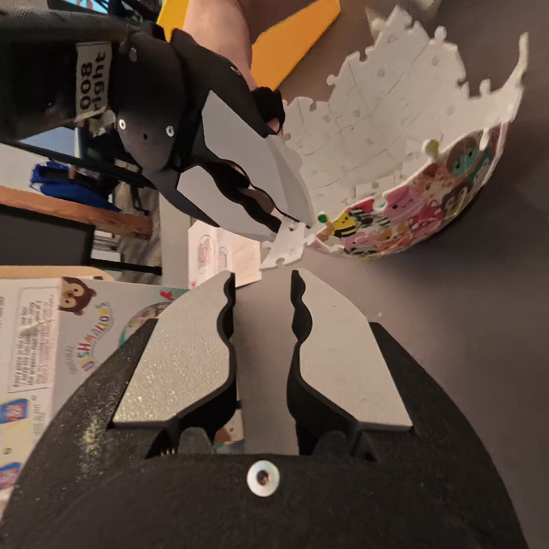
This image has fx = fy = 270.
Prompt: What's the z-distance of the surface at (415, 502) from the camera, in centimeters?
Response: Maybe 4.5 centimeters.

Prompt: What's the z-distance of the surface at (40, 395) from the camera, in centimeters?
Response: Maybe 29.1 centimeters.

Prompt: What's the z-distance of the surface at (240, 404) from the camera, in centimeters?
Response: Maybe 32.7 centimeters.

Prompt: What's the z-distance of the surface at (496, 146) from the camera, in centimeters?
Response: Maybe 11.7 centimeters.

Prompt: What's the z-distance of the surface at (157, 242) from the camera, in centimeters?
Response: Maybe 286.4 centimeters.

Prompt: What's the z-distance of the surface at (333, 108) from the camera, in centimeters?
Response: Maybe 20.1 centimeters.

